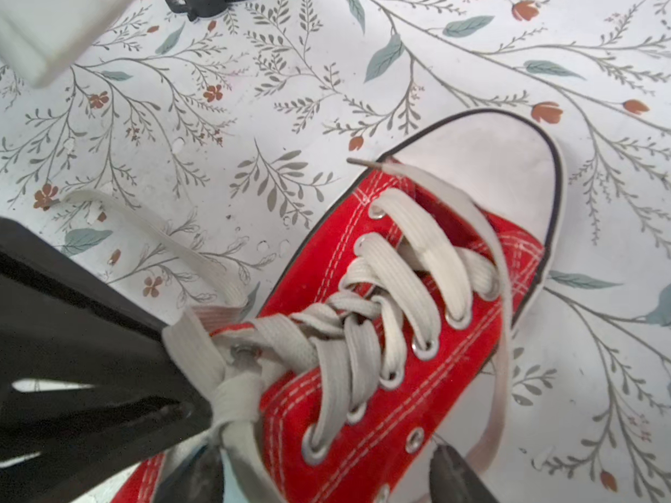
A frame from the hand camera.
gripper tip distance to the red shoe: 6 centimetres
